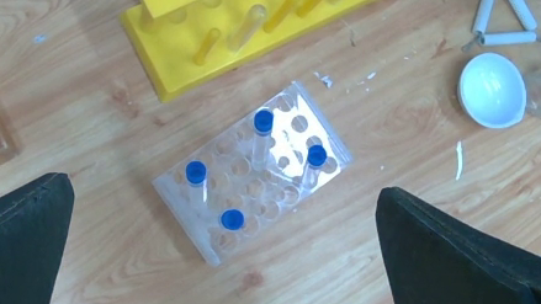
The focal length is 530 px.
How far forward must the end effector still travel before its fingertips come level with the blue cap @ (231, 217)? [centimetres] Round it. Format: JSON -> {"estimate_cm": 9}
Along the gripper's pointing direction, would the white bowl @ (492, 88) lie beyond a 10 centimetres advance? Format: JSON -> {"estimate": true}
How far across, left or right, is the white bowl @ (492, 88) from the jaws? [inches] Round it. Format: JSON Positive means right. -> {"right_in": 9}
